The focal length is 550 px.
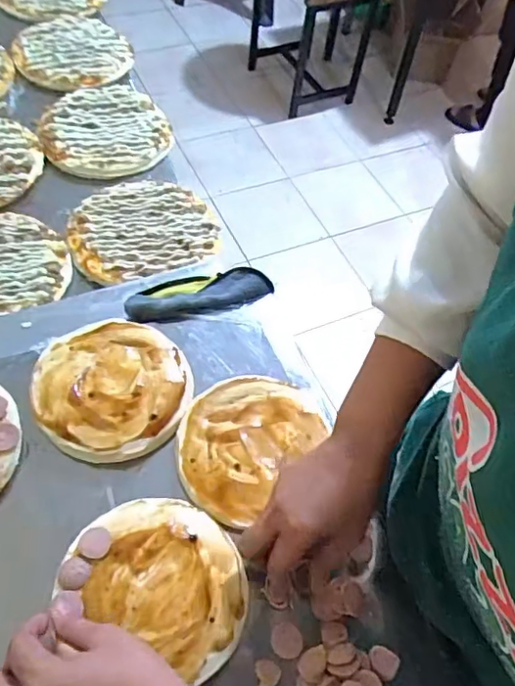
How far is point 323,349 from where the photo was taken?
1675mm

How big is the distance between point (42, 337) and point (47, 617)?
0.312 meters

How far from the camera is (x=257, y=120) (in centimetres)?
228.2

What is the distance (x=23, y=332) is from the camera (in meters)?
0.617

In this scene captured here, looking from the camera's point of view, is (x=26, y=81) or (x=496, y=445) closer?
(x=496, y=445)

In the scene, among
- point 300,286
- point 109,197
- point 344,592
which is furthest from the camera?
point 300,286

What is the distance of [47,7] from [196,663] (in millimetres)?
1168

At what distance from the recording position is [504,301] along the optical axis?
0.248 meters

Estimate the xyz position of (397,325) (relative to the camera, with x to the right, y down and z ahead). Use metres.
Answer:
(0.103, -0.013, 0.405)

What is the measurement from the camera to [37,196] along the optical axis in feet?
2.593

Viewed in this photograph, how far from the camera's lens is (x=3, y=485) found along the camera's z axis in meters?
0.480

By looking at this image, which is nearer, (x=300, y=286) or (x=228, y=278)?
(x=228, y=278)

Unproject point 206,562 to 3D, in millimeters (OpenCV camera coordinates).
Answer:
(-43, 182, 454)

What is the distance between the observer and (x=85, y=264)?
0.714 metres

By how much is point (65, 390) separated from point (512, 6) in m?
2.124

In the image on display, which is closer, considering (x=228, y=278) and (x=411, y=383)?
(x=411, y=383)

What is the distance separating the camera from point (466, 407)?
0.251m

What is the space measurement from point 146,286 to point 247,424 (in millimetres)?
236

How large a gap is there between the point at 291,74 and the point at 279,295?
126.0 cm

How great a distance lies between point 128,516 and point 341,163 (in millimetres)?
1898

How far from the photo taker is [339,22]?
2490mm

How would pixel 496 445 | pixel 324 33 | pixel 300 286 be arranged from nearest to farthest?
1. pixel 496 445
2. pixel 300 286
3. pixel 324 33

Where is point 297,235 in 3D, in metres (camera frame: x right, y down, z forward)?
(0.136, -0.369, 1.865)
